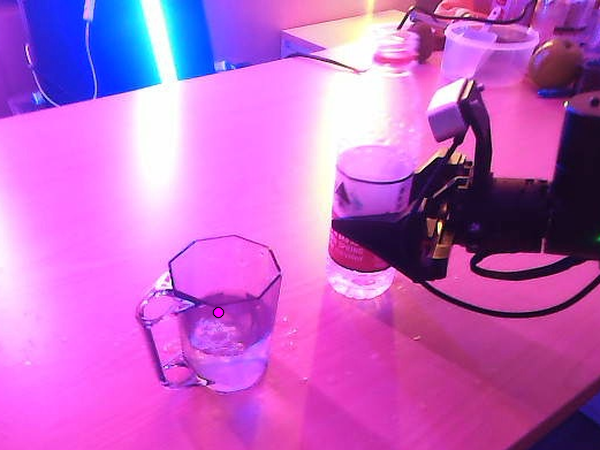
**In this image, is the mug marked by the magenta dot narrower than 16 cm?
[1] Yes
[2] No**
[1] Yes

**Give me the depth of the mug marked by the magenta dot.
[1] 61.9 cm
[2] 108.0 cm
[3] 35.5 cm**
[3] 35.5 cm

